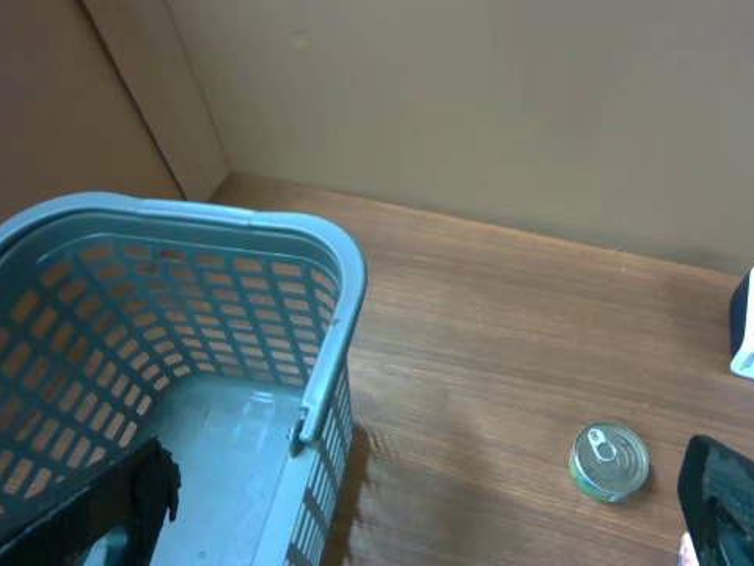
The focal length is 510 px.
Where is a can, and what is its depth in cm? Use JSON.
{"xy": [608, 461], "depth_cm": 52.0}
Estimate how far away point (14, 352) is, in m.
0.41
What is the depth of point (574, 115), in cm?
61.5
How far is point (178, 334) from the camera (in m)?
0.54
